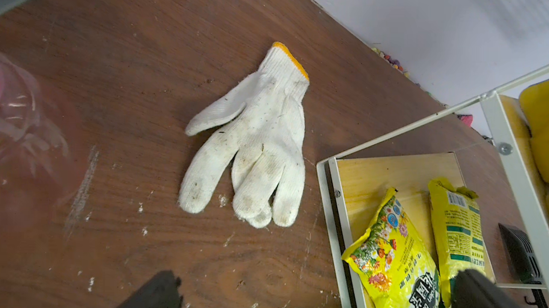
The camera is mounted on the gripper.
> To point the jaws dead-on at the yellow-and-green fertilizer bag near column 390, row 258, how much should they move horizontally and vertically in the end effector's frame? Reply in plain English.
You'd move 3.0 inches to the right and 6.0 inches down.
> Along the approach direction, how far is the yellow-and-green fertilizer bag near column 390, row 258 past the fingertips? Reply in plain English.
Roughly 5.3 inches ahead of the tips.
